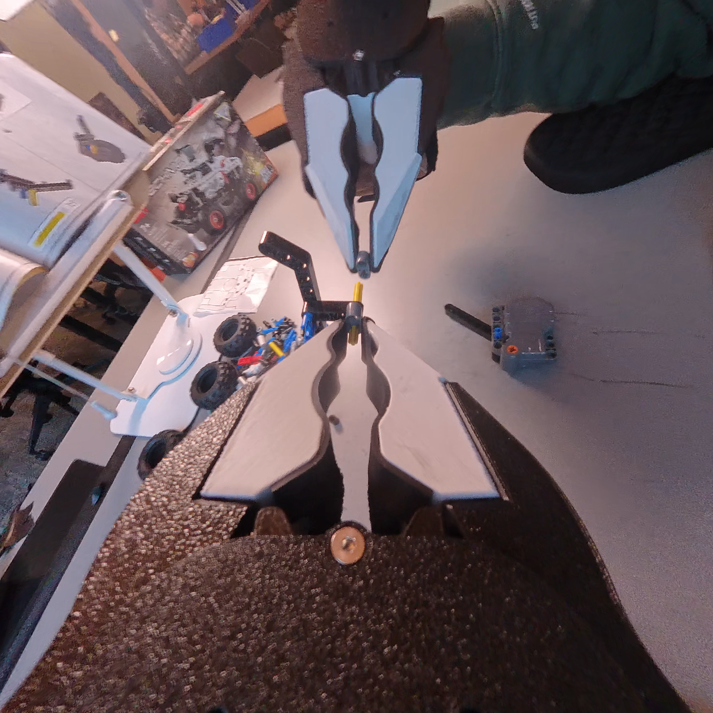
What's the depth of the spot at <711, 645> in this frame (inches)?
~5.1 inches
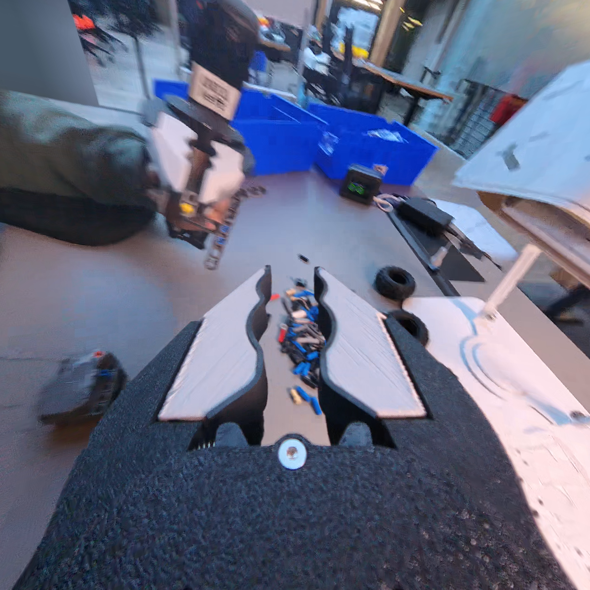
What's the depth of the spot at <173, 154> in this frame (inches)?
~6.3 inches
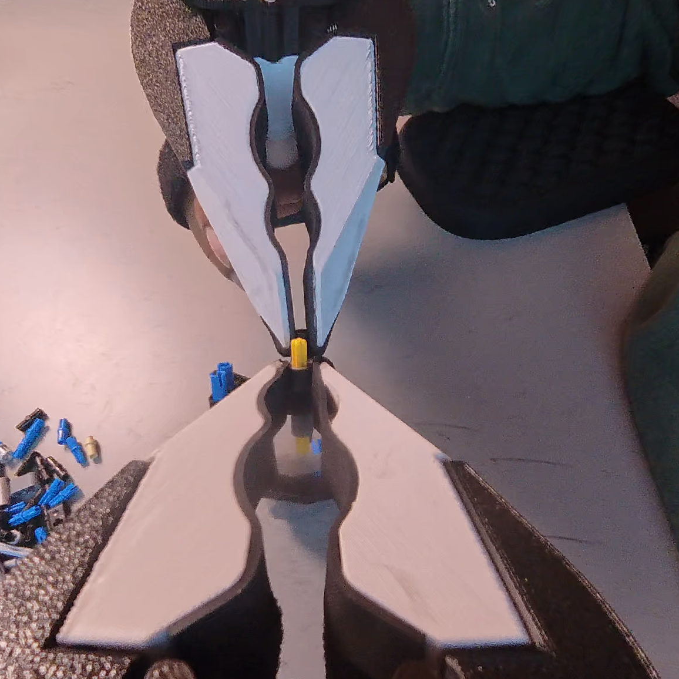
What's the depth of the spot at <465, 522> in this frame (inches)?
~3.2 inches
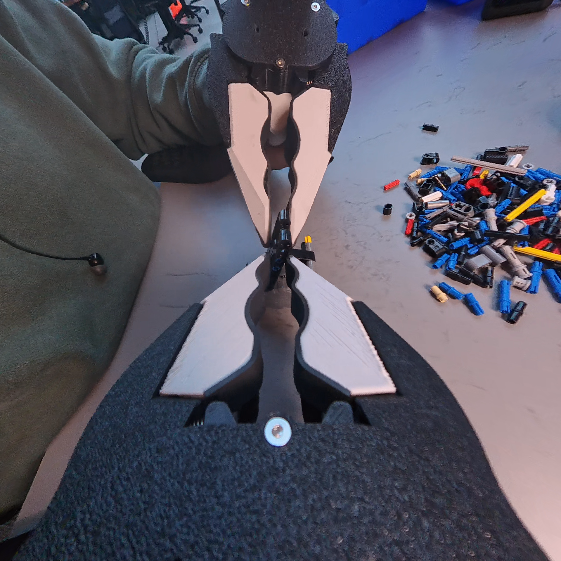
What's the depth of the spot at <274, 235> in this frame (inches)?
~6.0 inches
